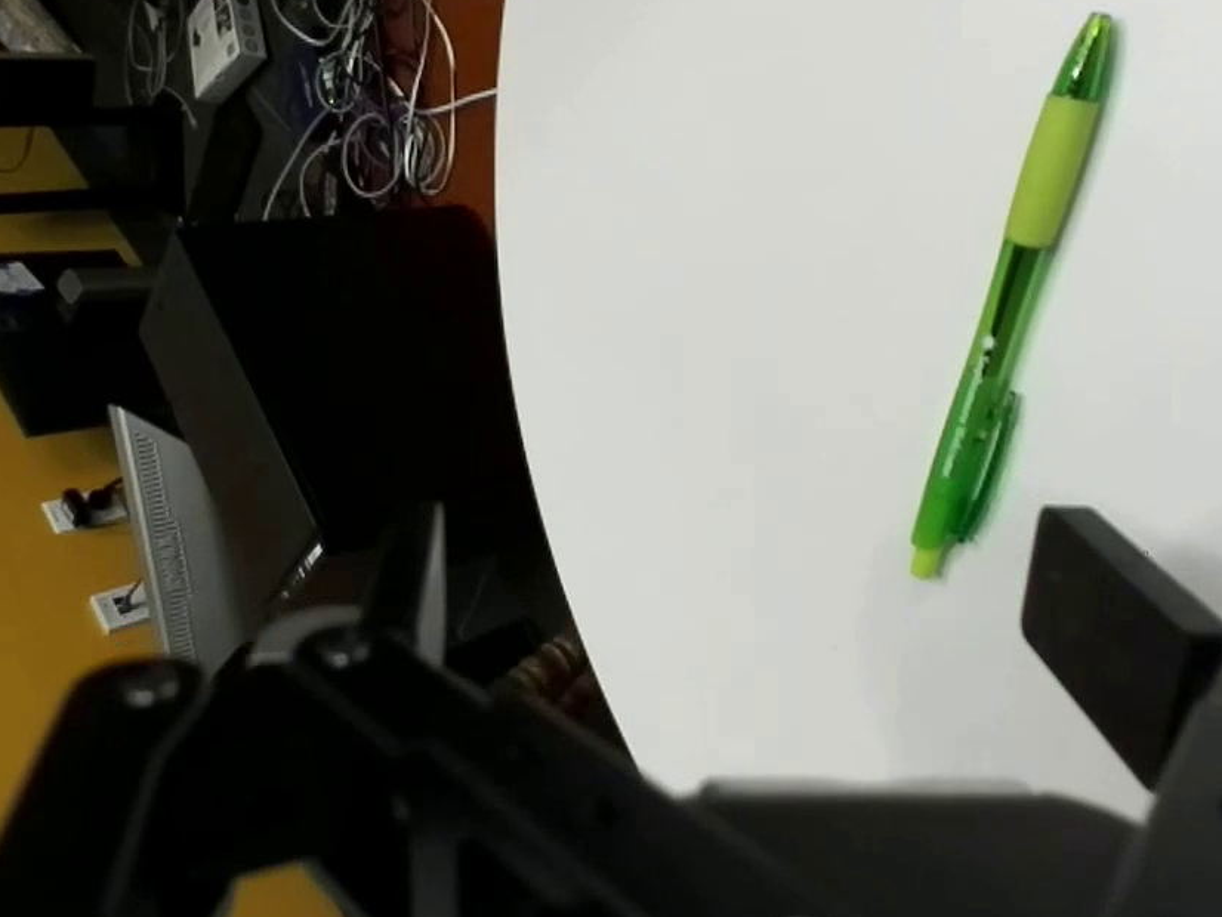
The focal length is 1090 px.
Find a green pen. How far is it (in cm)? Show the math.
Pixel: (1006, 315)
Edge pixels: (932, 578), (1104, 14)
Size in the image = sqrt((1104 - 932)^2 + (578 - 14)^2) = 590 px
Actual size: about 13.4 cm
Depth = focal length * actual size / size in the image = 1090 * 13.4 / 590 = 24.8 cm
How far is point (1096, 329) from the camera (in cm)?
23.4
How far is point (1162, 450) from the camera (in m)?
0.229
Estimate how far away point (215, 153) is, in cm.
227.0
